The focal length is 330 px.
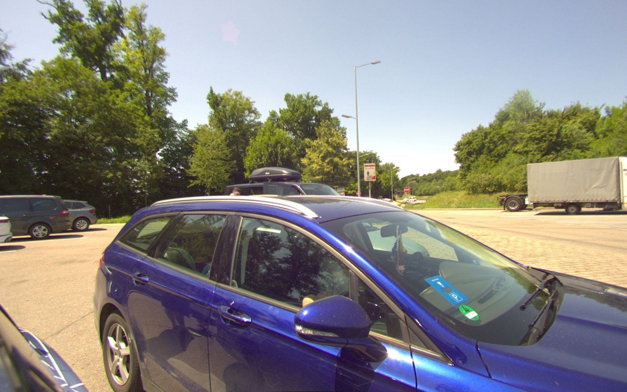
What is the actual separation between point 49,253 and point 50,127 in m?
18.6

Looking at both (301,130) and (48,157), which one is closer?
(48,157)

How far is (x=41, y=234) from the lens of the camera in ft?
41.6

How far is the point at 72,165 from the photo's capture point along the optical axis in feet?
77.8

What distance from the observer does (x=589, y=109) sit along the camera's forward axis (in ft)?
133

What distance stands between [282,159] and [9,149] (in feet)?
71.0

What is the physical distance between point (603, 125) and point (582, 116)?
272cm

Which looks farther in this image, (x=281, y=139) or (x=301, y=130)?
(x=301, y=130)

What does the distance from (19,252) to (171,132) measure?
32.9 m

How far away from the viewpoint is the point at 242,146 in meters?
54.1

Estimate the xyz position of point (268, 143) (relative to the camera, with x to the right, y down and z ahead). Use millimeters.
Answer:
(-4261, -5378, 34821)

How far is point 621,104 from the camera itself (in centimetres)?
3525

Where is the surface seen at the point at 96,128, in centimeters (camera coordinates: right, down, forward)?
(-1668, -508, 2557)

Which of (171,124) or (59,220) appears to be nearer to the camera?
(59,220)

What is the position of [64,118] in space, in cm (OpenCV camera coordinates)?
(-1844, -558, 2458)

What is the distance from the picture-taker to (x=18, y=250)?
10.0 m

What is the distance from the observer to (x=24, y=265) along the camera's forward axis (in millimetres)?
7689

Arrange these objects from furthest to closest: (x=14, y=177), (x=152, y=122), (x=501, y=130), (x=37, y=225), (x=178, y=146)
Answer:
(x=501, y=130), (x=178, y=146), (x=152, y=122), (x=14, y=177), (x=37, y=225)

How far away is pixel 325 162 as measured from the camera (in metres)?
23.9

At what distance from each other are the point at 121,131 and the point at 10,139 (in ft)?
24.5

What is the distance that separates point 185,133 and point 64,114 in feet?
55.6

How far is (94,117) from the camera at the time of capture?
30732 mm

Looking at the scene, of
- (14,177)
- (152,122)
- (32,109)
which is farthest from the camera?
(152,122)
